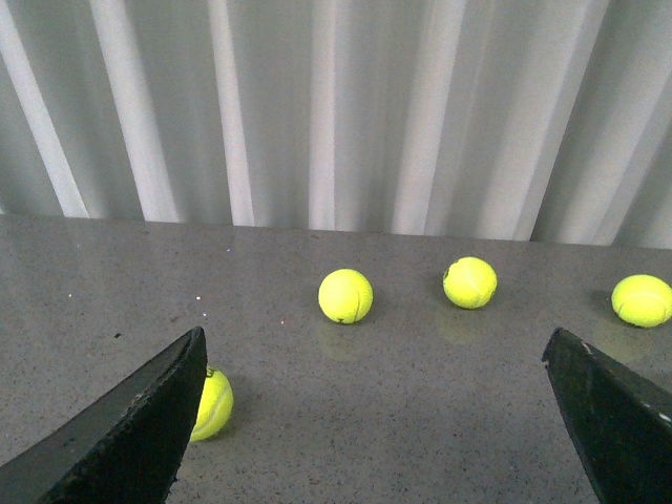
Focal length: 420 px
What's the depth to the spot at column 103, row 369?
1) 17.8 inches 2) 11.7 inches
1) 17.8 inches
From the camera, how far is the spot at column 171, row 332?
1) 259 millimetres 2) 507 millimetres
2) 507 millimetres
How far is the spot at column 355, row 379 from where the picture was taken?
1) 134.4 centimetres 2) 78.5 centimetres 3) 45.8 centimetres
3) 45.8 centimetres
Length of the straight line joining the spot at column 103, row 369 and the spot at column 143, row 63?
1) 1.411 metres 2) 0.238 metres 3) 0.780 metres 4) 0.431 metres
4) 0.431 metres
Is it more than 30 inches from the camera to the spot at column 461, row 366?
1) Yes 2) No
2) No
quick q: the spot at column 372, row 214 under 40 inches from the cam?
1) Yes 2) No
1) Yes
